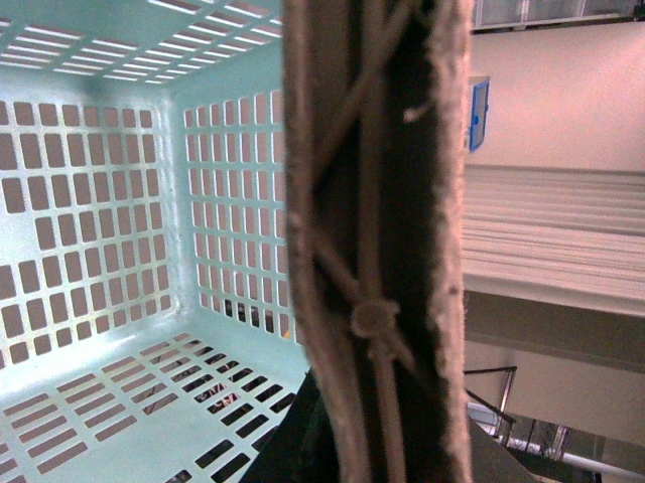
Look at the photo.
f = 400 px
What is the distance between the surface at (189,118) and the surface at (271,374), measured point to point in inches? Number only.

8.1

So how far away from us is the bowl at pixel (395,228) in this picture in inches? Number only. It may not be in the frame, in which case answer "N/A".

N/A

The surface at (42,328) is how far from the camera in inches? Number only.

11.0

If you measured straight from the surface at (256,265) to the basket at pixel (90,221) with a ruler, what would you get in inches? Number only. It may not be in the frame, in which case answer "N/A".

4.9

